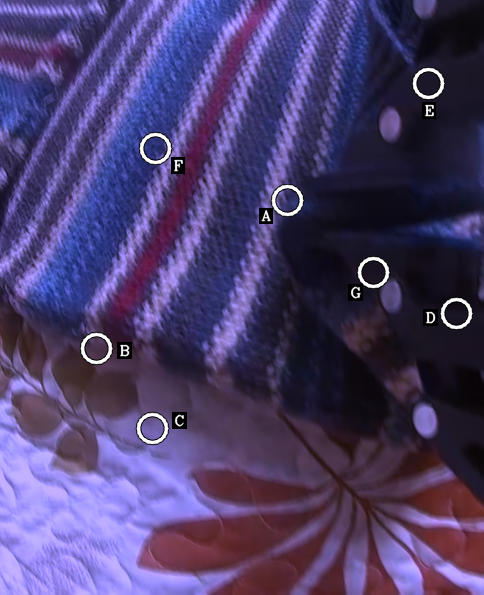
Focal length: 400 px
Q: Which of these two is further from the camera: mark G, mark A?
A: Mark A
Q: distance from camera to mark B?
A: ~15.3 centimetres
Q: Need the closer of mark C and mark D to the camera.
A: Mark D
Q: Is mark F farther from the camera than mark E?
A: Yes
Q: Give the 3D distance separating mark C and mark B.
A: ~3.9 centimetres
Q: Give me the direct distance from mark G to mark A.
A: ~6.6 centimetres
